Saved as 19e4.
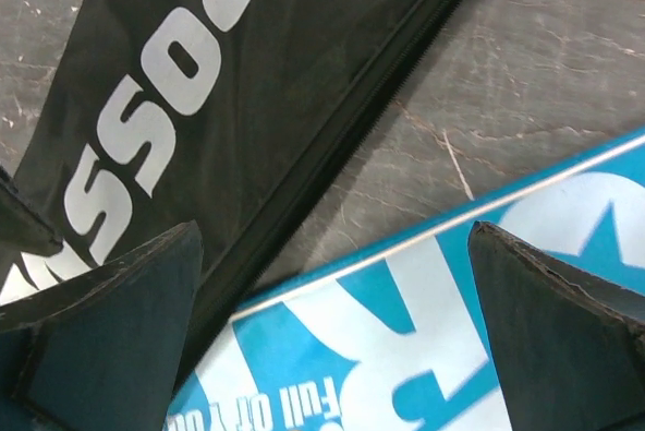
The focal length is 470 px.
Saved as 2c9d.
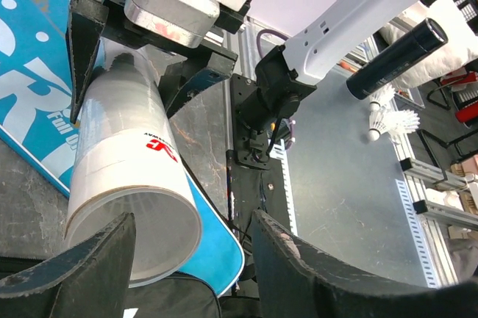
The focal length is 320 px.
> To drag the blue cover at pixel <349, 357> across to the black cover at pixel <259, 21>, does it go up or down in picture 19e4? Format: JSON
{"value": "up"}
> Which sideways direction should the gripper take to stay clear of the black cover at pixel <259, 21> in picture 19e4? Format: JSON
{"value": "right"}
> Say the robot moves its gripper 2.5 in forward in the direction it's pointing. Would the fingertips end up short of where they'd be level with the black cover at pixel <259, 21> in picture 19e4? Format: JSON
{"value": true}
